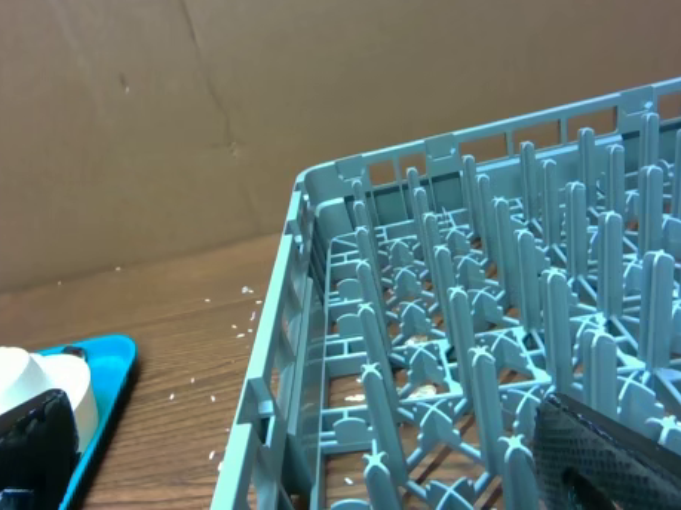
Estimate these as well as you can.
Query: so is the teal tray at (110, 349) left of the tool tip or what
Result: Yes.
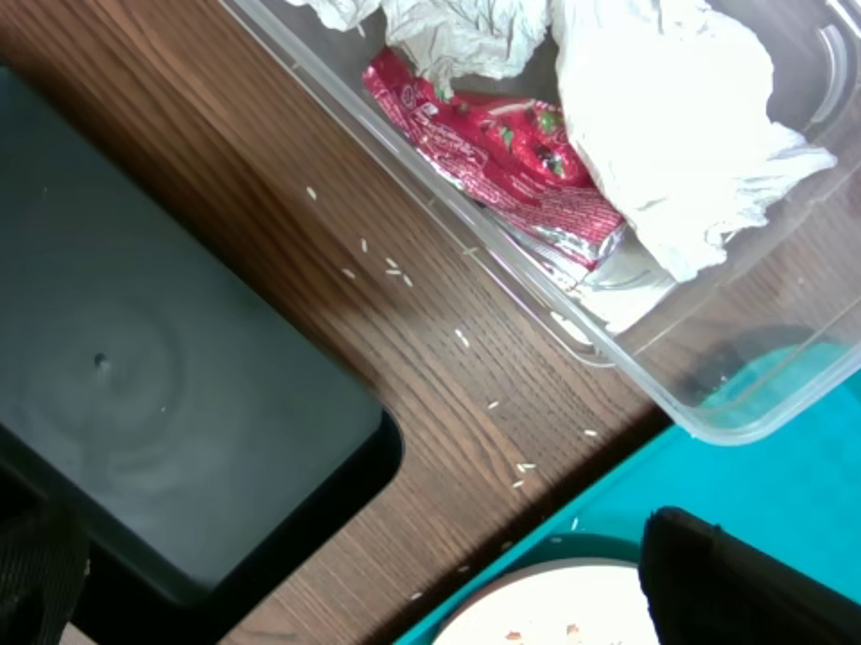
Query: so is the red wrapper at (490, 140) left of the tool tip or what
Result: No.
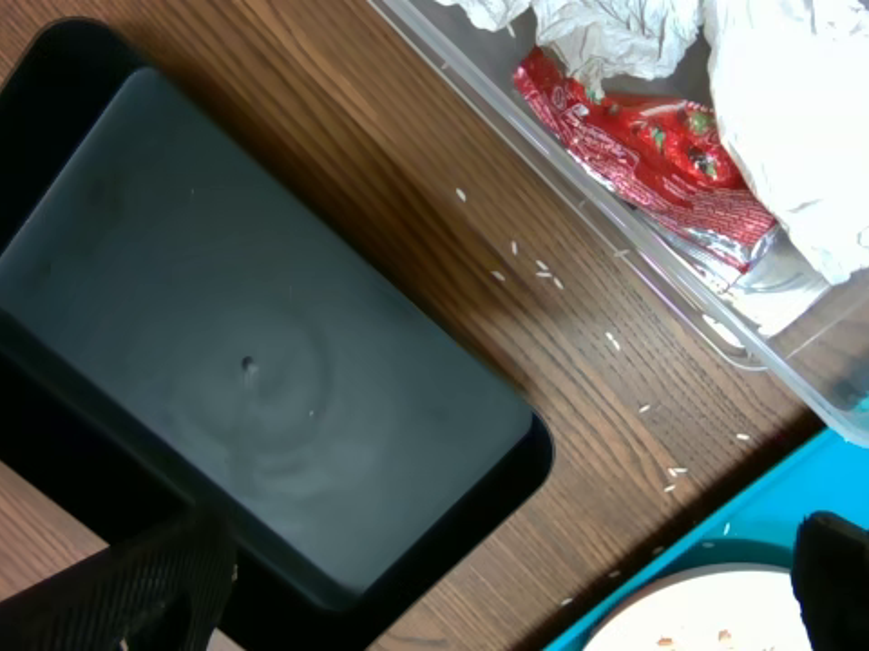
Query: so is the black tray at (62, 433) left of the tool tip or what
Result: Yes.
